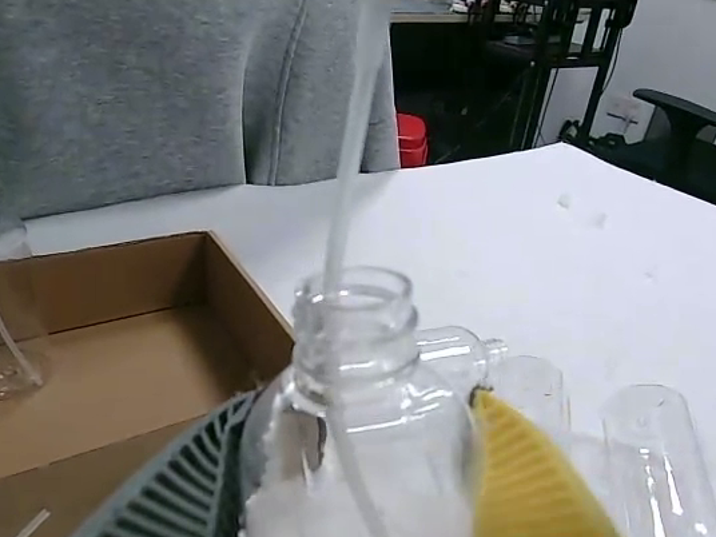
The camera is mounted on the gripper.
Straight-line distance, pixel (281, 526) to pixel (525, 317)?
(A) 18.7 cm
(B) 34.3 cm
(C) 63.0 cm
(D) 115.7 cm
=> (B) 34.3 cm
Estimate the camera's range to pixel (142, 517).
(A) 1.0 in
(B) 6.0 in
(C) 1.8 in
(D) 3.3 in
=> (D) 3.3 in
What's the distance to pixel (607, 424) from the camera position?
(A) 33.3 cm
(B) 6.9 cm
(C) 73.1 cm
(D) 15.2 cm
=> (A) 33.3 cm
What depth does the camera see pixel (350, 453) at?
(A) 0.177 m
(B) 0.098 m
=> (B) 0.098 m
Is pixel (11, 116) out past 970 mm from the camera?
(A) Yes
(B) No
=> (B) No
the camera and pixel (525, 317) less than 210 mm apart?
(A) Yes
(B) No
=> (B) No
